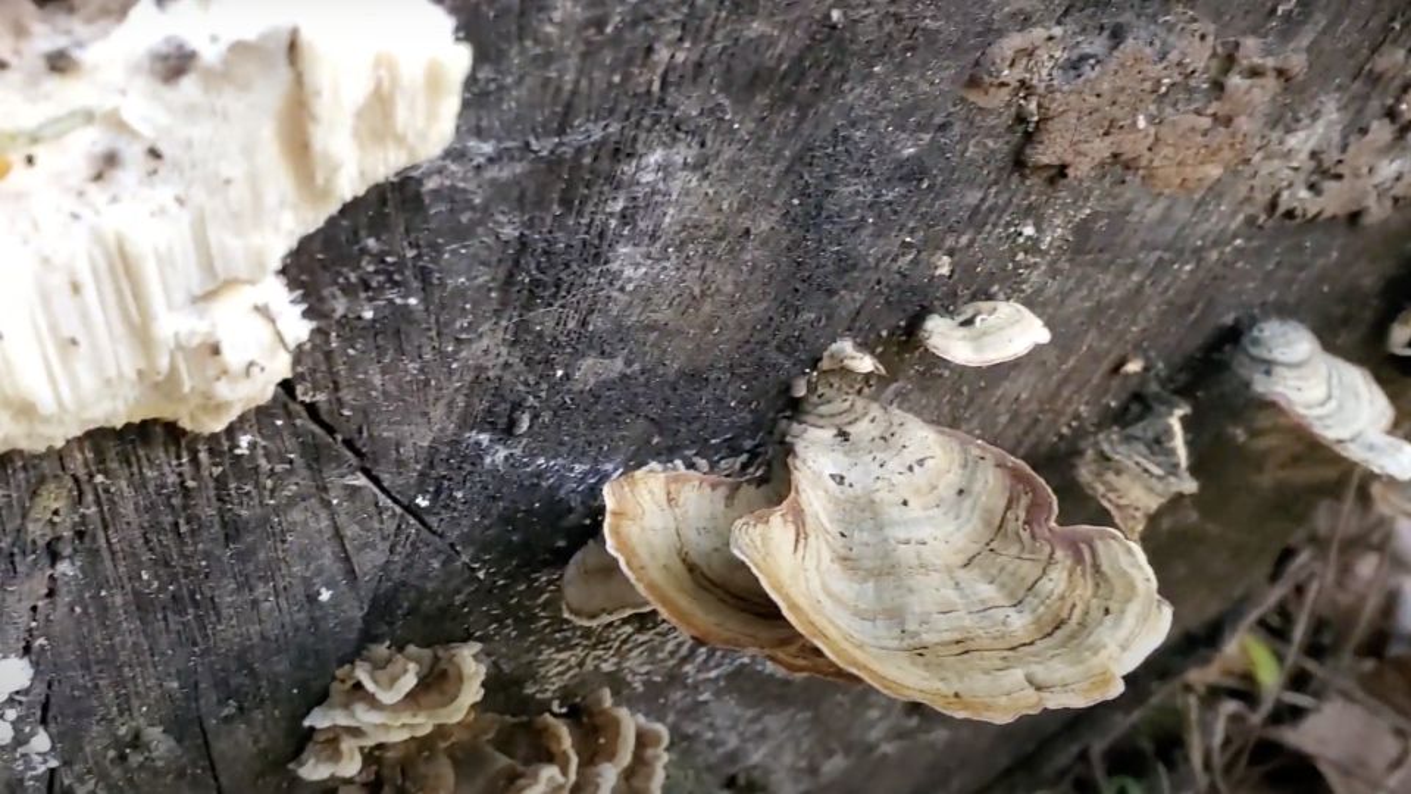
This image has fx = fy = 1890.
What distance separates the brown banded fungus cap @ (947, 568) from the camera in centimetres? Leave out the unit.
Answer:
24.1
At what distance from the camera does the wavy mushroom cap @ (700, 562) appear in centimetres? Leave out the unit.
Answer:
23.8
